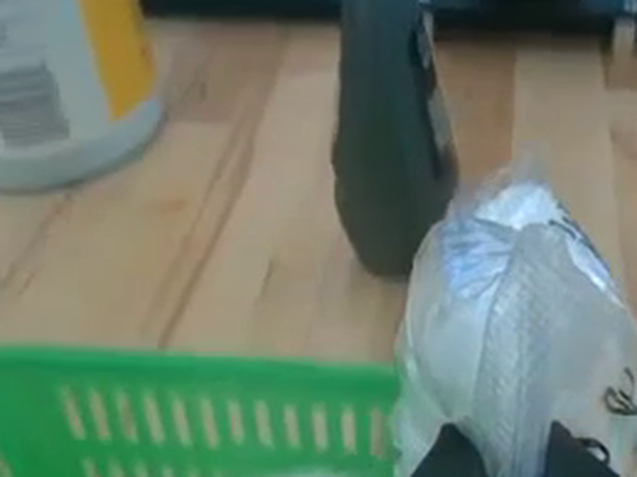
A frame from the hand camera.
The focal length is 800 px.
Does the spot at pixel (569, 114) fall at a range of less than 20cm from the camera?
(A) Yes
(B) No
B
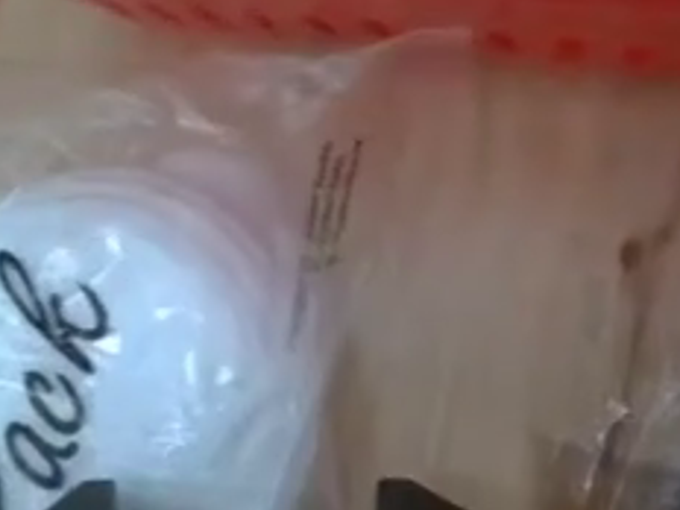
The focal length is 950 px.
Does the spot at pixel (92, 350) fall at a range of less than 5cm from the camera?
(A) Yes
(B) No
B
